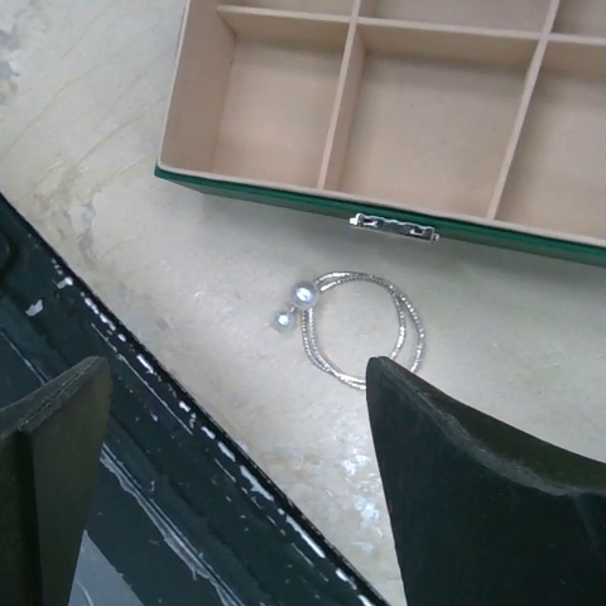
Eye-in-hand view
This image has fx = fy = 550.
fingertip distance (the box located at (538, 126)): 0.196 m.
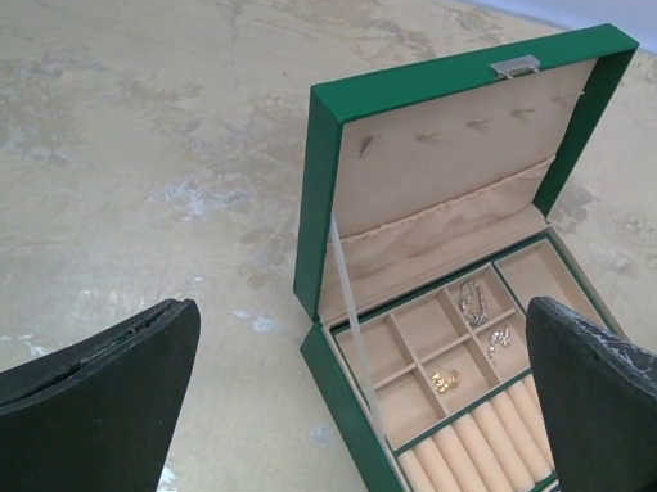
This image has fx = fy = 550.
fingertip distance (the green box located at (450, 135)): 0.213 m.
